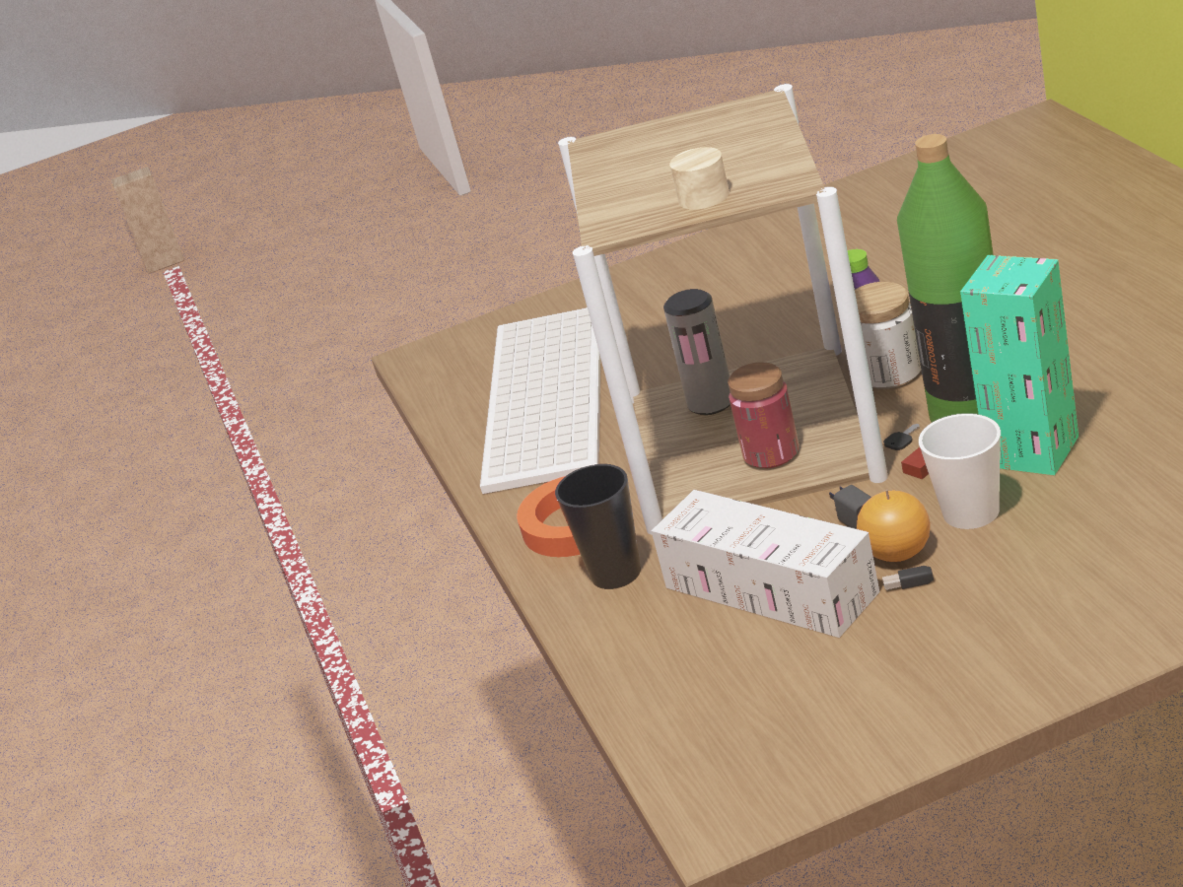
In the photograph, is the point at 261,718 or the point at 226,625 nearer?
the point at 261,718

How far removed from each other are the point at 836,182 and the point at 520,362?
537 mm

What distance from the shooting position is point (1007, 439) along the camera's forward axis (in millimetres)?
1873

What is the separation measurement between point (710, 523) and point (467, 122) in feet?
12.68

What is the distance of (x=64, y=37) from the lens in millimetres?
6120

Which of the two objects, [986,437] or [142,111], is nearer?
[986,437]

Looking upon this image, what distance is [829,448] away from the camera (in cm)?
198.5

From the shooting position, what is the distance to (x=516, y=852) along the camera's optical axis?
2941 mm

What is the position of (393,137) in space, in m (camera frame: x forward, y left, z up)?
(5.552, 0.574, 0.889)

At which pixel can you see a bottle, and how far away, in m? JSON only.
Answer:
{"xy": [941, 272], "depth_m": 1.866}

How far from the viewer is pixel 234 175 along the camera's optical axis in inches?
220.08

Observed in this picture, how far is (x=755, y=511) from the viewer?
5.944 feet

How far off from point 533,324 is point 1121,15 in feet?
2.66

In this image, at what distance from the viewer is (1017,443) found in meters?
1.87

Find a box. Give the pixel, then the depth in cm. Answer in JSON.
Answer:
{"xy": [1021, 360], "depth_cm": 181.0}

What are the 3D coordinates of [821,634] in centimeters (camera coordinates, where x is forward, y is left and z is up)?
(174.9, -21.1, -17.5)

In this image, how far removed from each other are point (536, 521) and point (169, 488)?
91.81 inches

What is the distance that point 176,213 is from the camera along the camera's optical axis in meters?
5.45

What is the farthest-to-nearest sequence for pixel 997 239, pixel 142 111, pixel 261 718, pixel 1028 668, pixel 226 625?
pixel 142 111 > pixel 226 625 > pixel 261 718 > pixel 997 239 > pixel 1028 668
